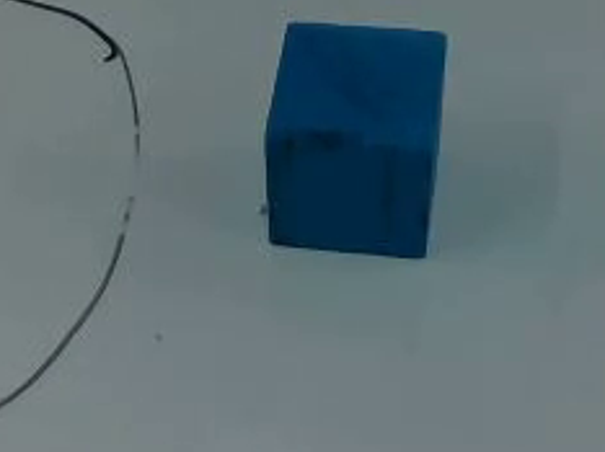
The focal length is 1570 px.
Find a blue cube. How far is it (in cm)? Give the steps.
Location: (355, 135)
Edges: (341, 252), (363, 26)
Apparent span = √((363 − 341)² + (252 − 26)²) = 227 px
Actual span ≈ 6.8 cm
Distance from the camera = focal length × actual span / apparent span = 1570 × 6.8 / 227 = 47.0 cm
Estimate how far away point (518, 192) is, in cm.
49.4
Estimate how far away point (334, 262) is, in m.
0.48
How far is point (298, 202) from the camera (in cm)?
46.4
